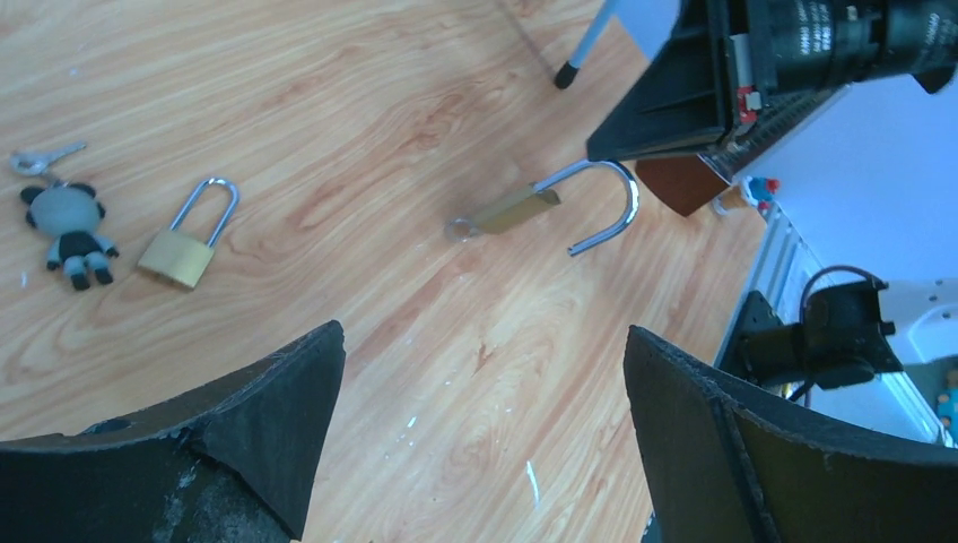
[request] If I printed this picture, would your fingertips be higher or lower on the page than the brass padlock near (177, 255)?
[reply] Lower.
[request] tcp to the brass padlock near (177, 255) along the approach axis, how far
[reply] 9.6 centimeters.
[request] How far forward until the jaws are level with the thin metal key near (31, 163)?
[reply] 12.3 centimeters.
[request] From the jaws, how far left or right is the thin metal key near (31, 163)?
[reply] 23.8 centimeters to the left.
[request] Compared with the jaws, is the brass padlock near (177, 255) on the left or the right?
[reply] Left.
